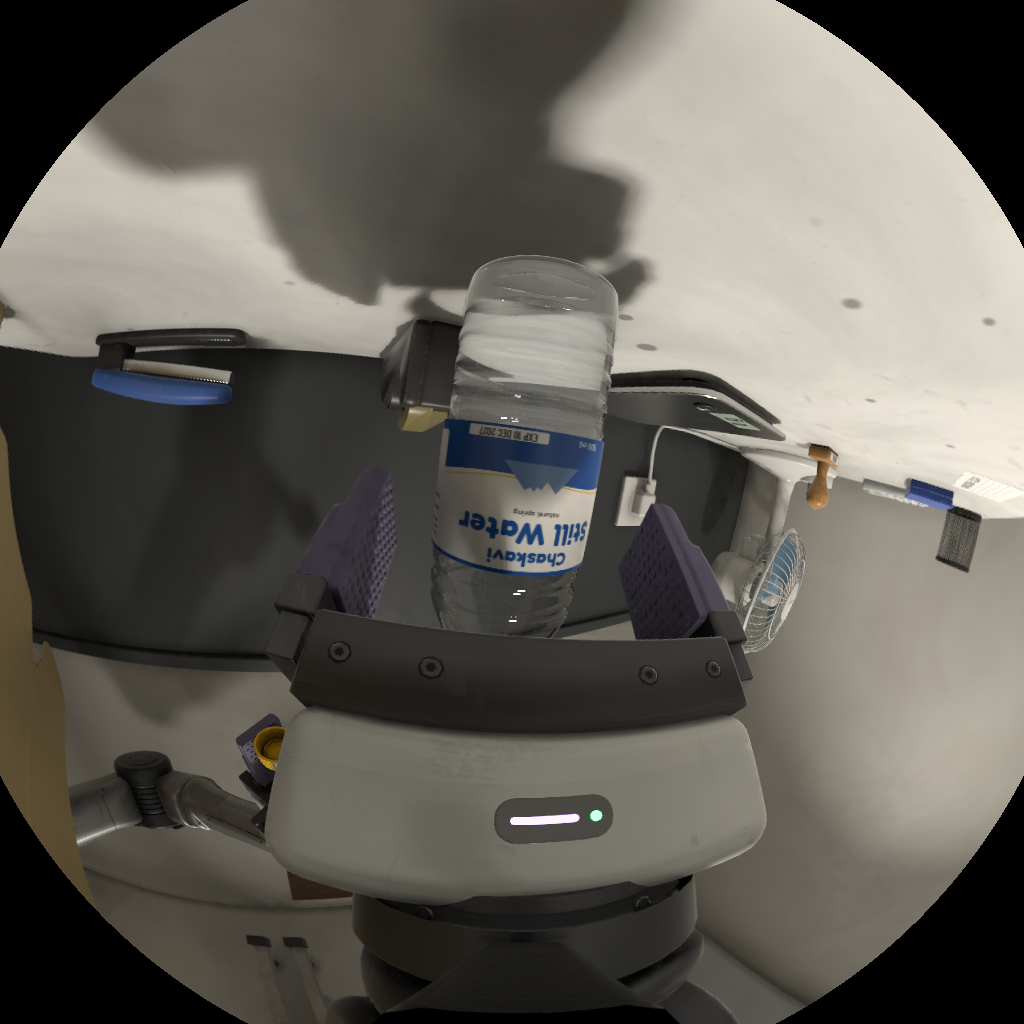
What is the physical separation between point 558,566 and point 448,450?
57 millimetres

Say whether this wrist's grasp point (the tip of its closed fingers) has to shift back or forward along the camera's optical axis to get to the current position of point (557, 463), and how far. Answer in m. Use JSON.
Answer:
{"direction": "back", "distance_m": 0.020}

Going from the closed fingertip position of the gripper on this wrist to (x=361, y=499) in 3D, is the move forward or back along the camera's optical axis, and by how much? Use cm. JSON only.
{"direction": "back", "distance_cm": 3.2}

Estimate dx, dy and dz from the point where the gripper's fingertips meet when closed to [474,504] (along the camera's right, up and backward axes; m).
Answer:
(-0.015, 0.007, 0.016)

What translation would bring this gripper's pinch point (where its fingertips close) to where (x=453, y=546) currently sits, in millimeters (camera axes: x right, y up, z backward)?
(-23, -7, 9)

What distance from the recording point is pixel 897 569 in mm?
408

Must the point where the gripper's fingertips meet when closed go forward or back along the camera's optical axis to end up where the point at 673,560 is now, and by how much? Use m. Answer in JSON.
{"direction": "back", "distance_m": 0.028}

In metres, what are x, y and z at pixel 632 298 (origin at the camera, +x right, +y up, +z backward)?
(0.049, 0.088, -0.118)

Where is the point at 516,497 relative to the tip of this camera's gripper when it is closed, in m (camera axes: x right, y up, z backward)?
(-0.001, 0.010, 0.020)

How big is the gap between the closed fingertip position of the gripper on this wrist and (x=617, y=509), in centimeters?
45.5

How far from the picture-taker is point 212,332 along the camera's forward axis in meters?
0.164

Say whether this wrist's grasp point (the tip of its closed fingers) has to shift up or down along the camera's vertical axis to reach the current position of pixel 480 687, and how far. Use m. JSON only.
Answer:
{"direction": "down", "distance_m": 0.026}

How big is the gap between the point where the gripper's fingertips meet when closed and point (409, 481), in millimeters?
283

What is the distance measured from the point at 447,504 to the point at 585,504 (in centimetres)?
5.0

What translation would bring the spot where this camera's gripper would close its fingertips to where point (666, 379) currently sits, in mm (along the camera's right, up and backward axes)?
(119, 109, -109)

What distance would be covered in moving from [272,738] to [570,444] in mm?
259

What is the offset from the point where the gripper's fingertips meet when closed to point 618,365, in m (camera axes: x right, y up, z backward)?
(0.076, 0.113, -0.102)

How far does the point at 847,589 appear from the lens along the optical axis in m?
0.520

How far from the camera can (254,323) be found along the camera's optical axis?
0.172 m

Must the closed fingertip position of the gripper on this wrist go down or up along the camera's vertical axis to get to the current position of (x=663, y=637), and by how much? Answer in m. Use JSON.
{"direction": "down", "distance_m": 0.036}
